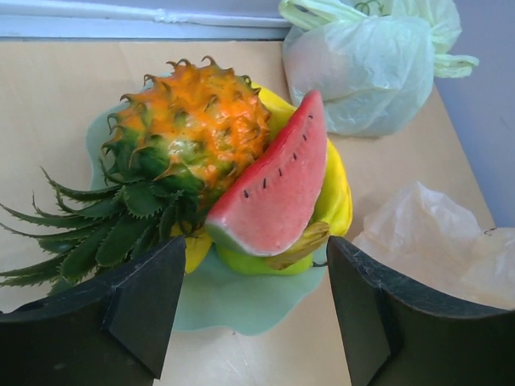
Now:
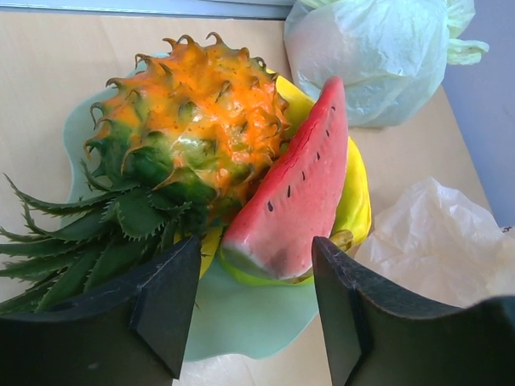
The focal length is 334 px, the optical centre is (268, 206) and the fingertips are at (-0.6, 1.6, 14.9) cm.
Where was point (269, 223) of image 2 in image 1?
[244, 207]
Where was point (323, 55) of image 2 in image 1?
[315, 71]
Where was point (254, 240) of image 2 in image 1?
[230, 219]
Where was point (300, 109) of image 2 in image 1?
[284, 118]
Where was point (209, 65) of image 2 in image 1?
[202, 82]
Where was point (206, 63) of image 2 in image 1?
[199, 81]
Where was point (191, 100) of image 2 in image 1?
[185, 110]
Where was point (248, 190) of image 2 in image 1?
[233, 183]
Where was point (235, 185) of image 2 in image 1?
[221, 179]
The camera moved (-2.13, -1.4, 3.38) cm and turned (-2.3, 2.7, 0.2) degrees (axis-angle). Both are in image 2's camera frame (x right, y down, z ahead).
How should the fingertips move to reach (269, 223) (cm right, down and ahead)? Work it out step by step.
Same point in image 1: (244, 207)
Lens distortion: small
Corrected for the turn = (244, 207) rotated by (2.3, -2.7, -0.2) degrees = (228, 194)
Shift in x = 228 - 269 = -41 px
Pixels from centre = 228 - 268 = -40 px
Depth = (focal length * move right - pixels from centre * move ahead) / shift = (334 * (-2.13) - (-40) * 3.38) / (-41) = (-711.42 - (-135.2)) / (-41) = -576.22 / (-41) = 14.1 cm
Right of the camera = (x - centre x) * depth / focal length = (269 - 268) * 14.1 / 334 = 0.0 cm
Down from the camera = (y - centre y) * depth / focal length = (223 - 206) * 14.1 / 334 = 0.7 cm
From the fingertips = (right, down, depth) - fingertips = (0.0, 0.7, 14.1) - (-0.6, 1.6, 14.9) = (0.6, -0.9, -0.8) cm
Between the fingers? maybe
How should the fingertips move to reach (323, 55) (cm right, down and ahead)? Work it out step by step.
Same point in image 1: (315, 71)
Lens distortion: small
Corrected for the turn = (315, 71) rotated by (2.3, -2.7, -0.2) degrees = (299, 56)
Shift in x = 299 - 323 = -24 px
Pixels from centre = 299 - 268 = 31 px
Depth = (focal length * move right - pixels from centre * move ahead) / shift = (334 * (-2.13) - 31 * 3.38) / (-24) = (-711.42 - 104.78) / (-24) = -816.2 / (-24) = 34.0 cm
Right of the camera = (x - centre x) * depth / focal length = (323 - 268) * 34.0 / 334 = 5.6 cm
Down from the camera = (y - centre y) * depth / focal length = (55 - 206) * 34.0 / 334 = -15.4 cm
From the fingertips = (right, down, depth) - fingertips = (5.6, -15.4, 34.0) - (-0.6, 1.6, 14.9) = (6.2, -17.0, 19.1) cm
Between the fingers? no
